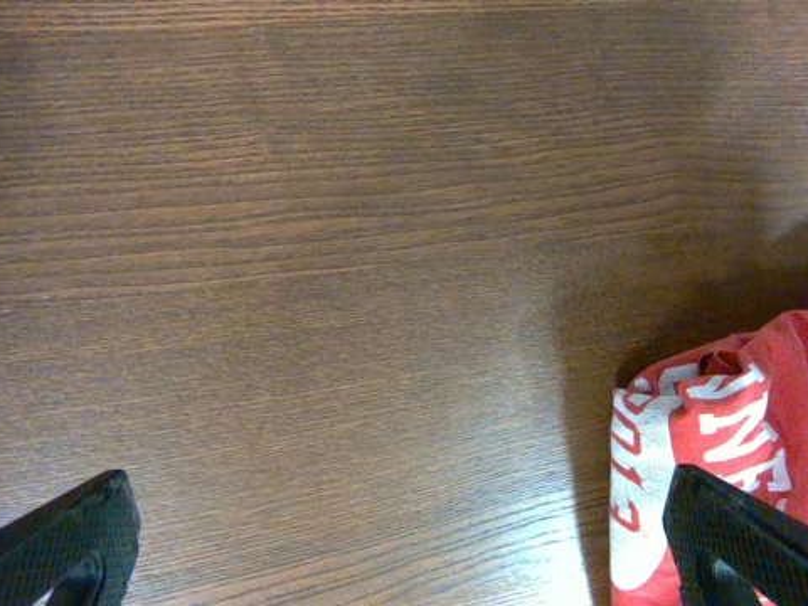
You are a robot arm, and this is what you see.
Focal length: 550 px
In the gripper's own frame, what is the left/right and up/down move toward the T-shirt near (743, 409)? 0.144m to the right, 0.070m down.
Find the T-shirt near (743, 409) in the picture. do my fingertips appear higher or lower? Lower.
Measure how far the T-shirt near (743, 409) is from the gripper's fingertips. 0.198m.
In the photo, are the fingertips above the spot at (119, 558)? Yes.
